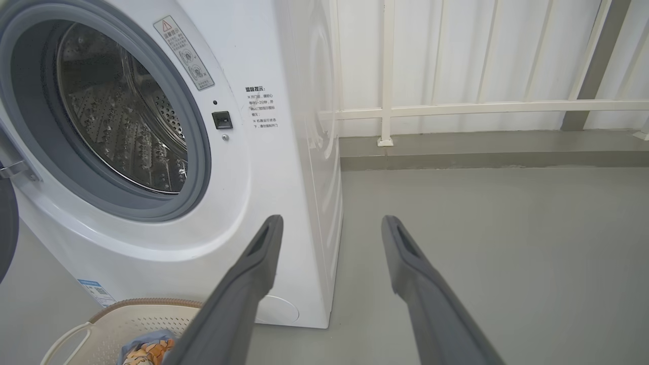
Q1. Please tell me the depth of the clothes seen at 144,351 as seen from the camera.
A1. Around 0.420 meters.

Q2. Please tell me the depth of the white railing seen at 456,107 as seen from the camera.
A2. Around 0.987 meters.

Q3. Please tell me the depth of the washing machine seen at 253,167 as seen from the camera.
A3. Around 0.312 meters.

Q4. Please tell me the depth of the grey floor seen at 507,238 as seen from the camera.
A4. Around 0.665 meters.

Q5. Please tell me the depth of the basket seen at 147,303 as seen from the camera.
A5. Around 0.461 meters.

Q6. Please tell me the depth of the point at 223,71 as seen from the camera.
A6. Around 0.254 meters.

